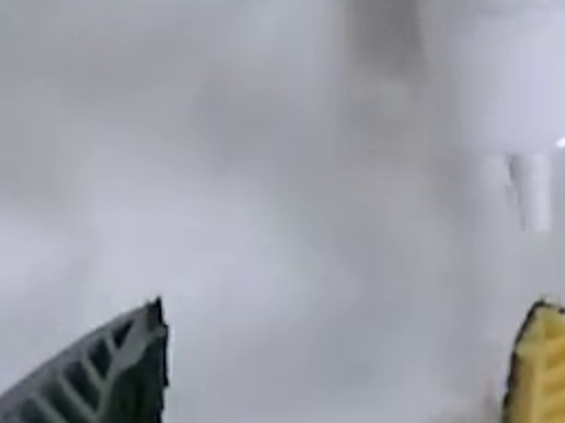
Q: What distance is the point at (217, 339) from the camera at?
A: Approx. 170 millimetres
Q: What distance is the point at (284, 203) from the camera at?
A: Approx. 157 millimetres
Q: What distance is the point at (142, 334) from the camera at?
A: Approx. 122 millimetres
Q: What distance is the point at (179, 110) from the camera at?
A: Approx. 148 millimetres
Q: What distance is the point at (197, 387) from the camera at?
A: Approx. 176 millimetres
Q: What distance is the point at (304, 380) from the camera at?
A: Approx. 175 millimetres
